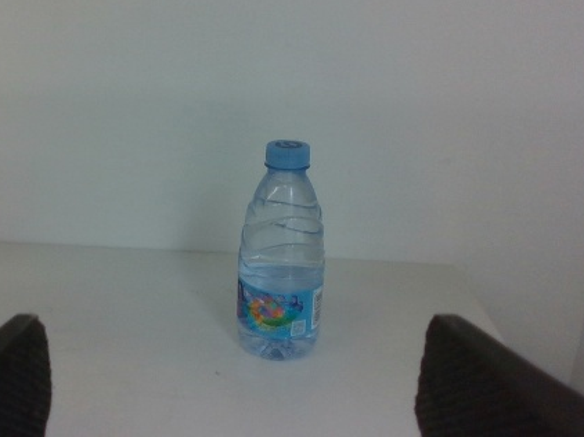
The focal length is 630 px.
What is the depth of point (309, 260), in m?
0.46
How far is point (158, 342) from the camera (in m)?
0.51
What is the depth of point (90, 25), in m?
0.61
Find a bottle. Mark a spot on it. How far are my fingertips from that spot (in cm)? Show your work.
Where the fingertips would meet: pixel (240, 355), depth ≈ 11.9 cm
Bottle: pixel (281, 237), depth ≈ 45.6 cm
Ahead = object depth - fingertip depth = 45.6 - 11.9 = 33.7 cm
Right of the fingertips ≈ 4.8 cm
Down from the fingertips ≈ 0.4 cm
Distance = √(ahead² + right² + down²) = √(33.7² + 4.8² + 0.4²) = 34.0 cm
